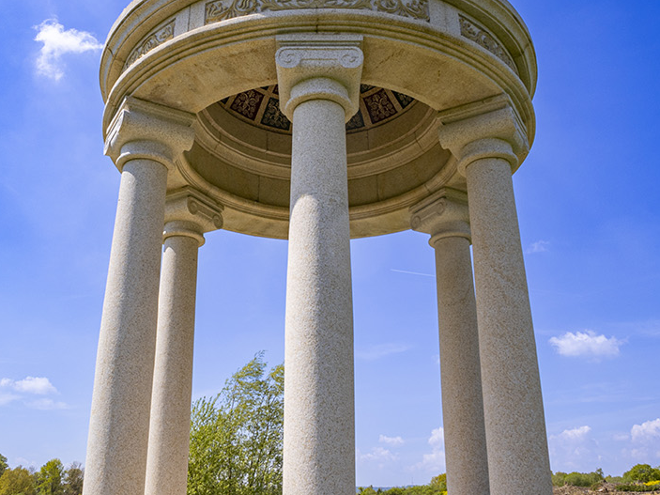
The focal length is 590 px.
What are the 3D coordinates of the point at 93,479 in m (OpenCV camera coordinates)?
(-6.09, 5.91, 14.98)

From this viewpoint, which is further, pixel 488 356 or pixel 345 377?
pixel 488 356

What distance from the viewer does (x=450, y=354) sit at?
22108mm

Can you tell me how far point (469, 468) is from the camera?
21167mm

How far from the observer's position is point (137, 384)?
51.2 feet

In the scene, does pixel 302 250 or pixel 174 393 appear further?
pixel 174 393

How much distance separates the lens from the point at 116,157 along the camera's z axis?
1836 centimetres

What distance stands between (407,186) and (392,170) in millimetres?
1094

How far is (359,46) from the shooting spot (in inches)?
640

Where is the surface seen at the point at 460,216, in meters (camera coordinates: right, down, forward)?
(5.22, -1.33, 23.74)

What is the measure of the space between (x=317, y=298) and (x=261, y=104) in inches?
581

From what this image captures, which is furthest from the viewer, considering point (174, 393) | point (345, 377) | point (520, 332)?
point (174, 393)

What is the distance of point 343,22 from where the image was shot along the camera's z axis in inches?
640

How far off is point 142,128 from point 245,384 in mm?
26718

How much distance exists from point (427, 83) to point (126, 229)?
10135mm

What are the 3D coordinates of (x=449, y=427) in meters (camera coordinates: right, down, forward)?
(4.35, 6.53, 21.77)

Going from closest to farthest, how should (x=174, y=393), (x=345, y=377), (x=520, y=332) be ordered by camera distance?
1. (x=345, y=377)
2. (x=520, y=332)
3. (x=174, y=393)

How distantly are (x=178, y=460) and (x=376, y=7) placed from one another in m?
16.9

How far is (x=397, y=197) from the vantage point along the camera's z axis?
26.0 meters

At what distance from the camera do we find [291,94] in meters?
16.1

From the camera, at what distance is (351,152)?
88.1 ft

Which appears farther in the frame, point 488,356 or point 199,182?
point 199,182

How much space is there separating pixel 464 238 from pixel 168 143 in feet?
39.6
